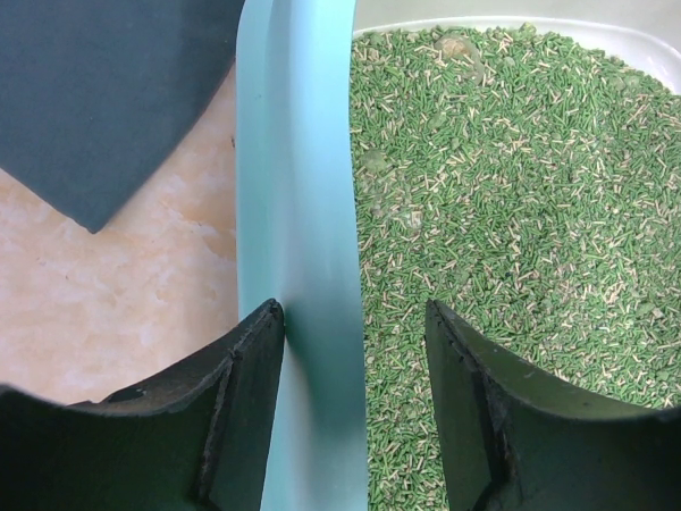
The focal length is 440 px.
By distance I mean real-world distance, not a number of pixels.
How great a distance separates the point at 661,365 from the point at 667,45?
21.5cm

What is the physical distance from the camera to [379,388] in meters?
0.258

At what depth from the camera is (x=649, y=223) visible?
0.293 metres

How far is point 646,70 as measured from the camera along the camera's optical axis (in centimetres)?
30.2

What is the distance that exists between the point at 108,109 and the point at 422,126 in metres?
0.183

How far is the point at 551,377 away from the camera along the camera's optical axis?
85mm

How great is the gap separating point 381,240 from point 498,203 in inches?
3.12

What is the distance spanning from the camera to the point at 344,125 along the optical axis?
117 millimetres

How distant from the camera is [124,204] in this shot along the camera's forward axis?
27.3 centimetres

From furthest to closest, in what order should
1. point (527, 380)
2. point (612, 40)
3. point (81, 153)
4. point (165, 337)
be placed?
point (612, 40) > point (165, 337) > point (81, 153) > point (527, 380)

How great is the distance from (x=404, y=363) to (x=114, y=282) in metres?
0.182

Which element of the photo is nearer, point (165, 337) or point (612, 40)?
point (165, 337)

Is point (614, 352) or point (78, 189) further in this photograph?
point (614, 352)

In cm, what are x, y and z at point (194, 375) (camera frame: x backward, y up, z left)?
(-8.7, -2.3, 2.8)

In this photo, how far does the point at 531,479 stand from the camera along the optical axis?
6.2 centimetres

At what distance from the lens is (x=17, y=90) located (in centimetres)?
24.6

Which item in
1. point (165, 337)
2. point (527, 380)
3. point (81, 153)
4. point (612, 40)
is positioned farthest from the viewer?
point (612, 40)

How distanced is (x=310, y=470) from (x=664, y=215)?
0.982 ft

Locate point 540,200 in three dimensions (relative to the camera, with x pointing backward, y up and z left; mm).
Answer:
(-282, 36, -130)

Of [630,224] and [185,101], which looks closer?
[185,101]

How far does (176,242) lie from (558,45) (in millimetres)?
281

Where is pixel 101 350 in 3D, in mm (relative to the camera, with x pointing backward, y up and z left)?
(-269, -57, 144)

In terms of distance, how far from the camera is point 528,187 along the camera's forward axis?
0.284 meters
